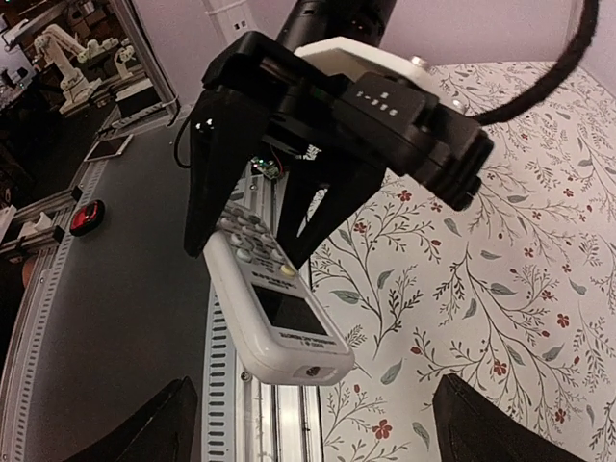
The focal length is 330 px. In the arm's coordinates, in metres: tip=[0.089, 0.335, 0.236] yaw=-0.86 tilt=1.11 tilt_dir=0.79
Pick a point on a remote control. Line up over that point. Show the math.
Remote control: pixel (287, 341)
Spot straight below the gripper: (352, 433)
Offset right in the image ≈ -0.008 m
Offset up in the image ≈ 0.020 m
Image right, in the arm's axes = (cos(yaw), sin(yaw)) = (cos(-0.86), sin(-0.86)) = (0.652, -0.758)
Image up, in the arm's axes = (-sin(yaw), cos(yaw)) = (0.758, 0.652)
Move = offset right × image right + offset up × image up = -0.008 × (0.652, -0.758) + 0.020 × (0.758, 0.652) = (0.010, 0.019) m
New position = tip + move = (0.089, 0.335) + (0.010, 0.019) = (0.099, 0.354) m
Distance to move = √(0.010² + 0.019²) = 0.021 m
Already lined up (within 0.02 m)? 0.021 ≥ 0.02, so no
